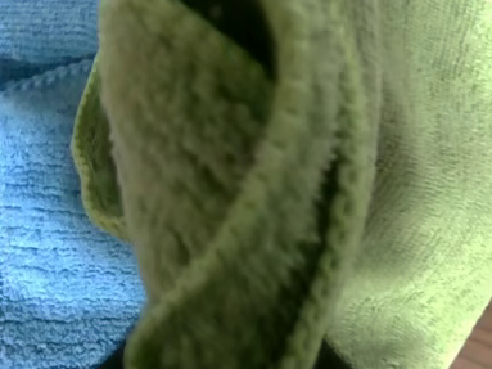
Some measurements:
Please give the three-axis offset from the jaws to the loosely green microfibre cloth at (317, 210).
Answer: right 0.6 in / up 1.3 in / back 0.7 in
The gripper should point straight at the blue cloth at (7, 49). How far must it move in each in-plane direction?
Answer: left 2.4 in / up 1.7 in
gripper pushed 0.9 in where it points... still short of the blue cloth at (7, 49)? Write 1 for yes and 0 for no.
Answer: 1
